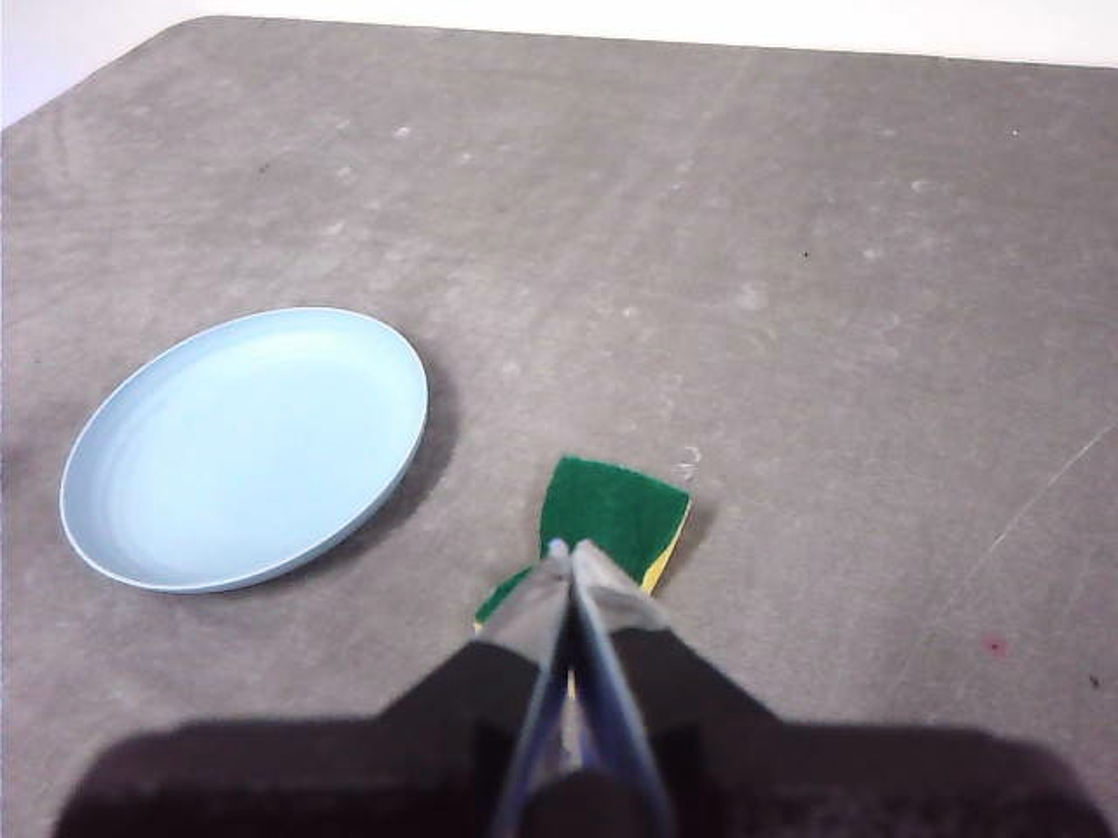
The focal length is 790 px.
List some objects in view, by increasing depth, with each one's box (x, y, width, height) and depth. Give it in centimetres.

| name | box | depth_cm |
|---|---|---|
| green yellow sponge | [475, 456, 215, 169] | 35.6 |
| light blue plate | [59, 309, 369, 283] | 45.1 |

